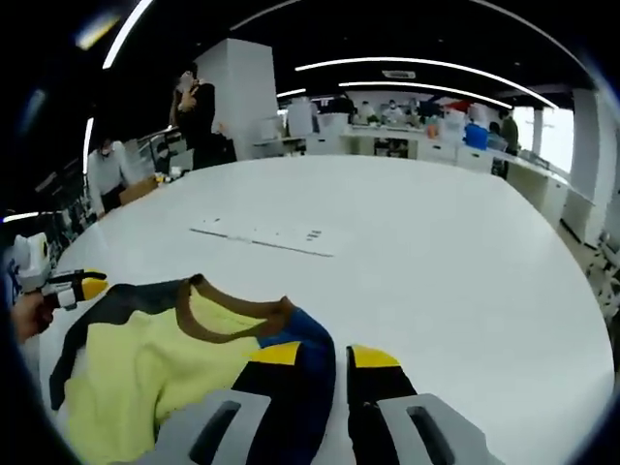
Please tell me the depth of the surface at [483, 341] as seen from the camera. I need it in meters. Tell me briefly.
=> I'd say 0.12 m.
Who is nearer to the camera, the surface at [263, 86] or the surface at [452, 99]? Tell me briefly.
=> Pretty sure it's the surface at [263, 86].
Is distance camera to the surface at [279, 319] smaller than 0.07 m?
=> no
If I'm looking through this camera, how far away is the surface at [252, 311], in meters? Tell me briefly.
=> I'd say 0.17 m.
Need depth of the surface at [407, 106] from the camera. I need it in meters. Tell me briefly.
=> Depth: 4.01 m.
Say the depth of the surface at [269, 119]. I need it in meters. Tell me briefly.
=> 2.02 m, roughly.
